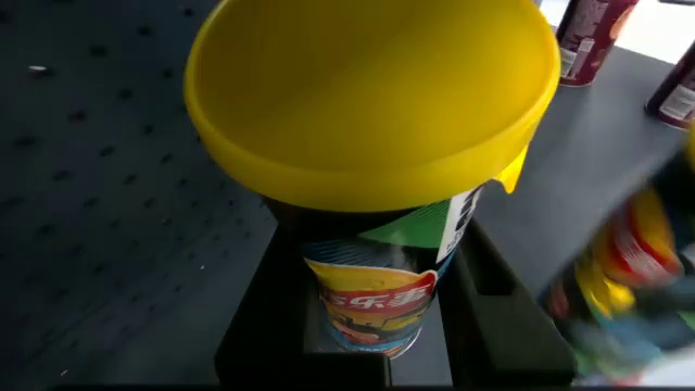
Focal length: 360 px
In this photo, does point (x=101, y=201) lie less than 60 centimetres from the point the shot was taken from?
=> yes
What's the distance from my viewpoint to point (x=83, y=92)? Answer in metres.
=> 0.194
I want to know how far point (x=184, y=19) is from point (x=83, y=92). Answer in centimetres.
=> 7.0
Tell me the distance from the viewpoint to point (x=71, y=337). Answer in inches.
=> 10.3
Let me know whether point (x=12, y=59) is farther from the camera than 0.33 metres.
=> no
